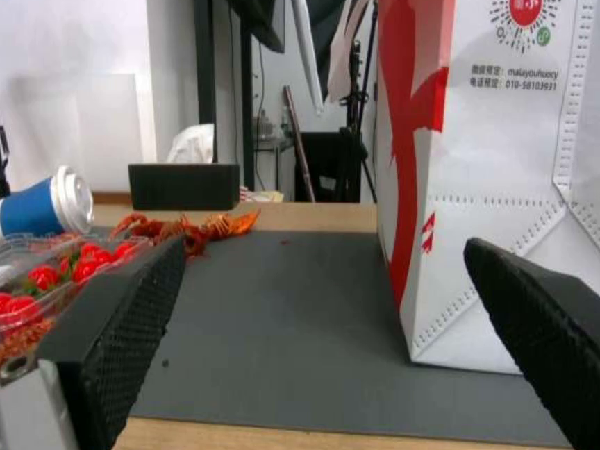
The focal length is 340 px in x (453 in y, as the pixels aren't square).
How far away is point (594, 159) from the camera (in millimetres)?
218

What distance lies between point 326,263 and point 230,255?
14.0 cm

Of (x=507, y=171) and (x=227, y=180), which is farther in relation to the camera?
(x=227, y=180)

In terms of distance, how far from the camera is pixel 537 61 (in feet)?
0.70

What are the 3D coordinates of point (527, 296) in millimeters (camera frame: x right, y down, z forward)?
(63, 15, 93)

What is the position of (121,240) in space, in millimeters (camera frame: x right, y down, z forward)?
(-232, 15, 437)

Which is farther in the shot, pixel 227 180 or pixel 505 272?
pixel 227 180

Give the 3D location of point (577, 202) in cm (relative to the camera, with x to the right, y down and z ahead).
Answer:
(18.3, -1.1, 22.4)

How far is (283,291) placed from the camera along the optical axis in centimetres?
38.1

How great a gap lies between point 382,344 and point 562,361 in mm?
209

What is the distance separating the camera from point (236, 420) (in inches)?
8.38

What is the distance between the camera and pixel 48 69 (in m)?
0.83

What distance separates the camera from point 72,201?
20.94 inches

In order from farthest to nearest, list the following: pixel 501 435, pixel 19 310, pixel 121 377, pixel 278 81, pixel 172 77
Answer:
pixel 278 81, pixel 172 77, pixel 19 310, pixel 501 435, pixel 121 377

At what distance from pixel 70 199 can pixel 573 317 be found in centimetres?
62.3

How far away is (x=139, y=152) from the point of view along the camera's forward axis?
0.82 metres

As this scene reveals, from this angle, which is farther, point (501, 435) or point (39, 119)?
point (39, 119)

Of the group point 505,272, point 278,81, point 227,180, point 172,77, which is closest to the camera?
point 505,272

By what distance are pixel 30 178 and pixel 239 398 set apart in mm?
961

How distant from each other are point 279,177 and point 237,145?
0.68 meters

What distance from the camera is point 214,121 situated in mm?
980

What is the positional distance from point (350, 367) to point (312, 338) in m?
0.05

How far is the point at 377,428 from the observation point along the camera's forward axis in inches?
8.08
